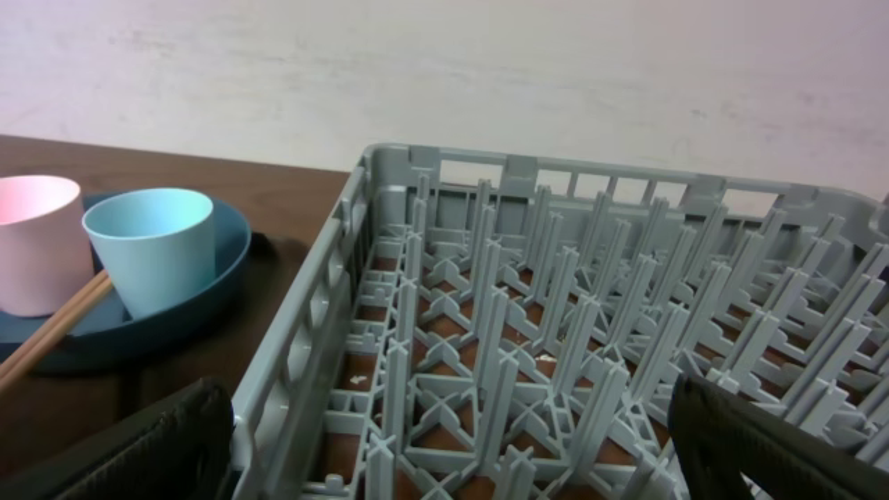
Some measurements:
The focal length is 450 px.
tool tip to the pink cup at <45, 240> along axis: 19.1 centimetres.
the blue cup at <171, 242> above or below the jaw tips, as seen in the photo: Above.
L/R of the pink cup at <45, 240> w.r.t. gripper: Left.
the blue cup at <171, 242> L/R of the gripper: Left.
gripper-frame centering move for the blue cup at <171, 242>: 17.0 centimetres to the left; 4.2 centimetres down.
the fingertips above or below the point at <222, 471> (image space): Above.
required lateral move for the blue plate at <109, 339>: Left.
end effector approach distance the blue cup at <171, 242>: 18.4 centimetres.
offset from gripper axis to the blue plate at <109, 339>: 19.8 centimetres to the left; 8.9 centimetres down.
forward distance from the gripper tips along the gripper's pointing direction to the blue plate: 14.6 centimetres.
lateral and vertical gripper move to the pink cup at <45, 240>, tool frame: 25.8 centimetres to the left; 4.5 centimetres down.
